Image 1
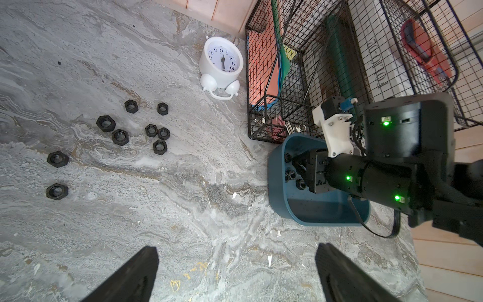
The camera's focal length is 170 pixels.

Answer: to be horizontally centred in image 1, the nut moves right.
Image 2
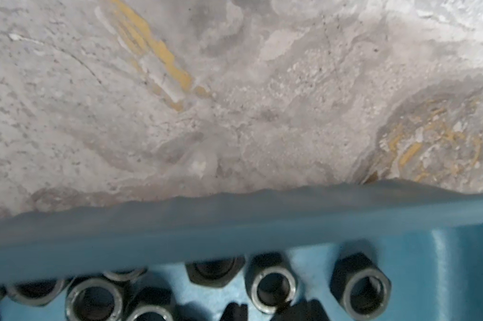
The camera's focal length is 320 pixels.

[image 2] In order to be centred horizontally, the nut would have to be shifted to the left.
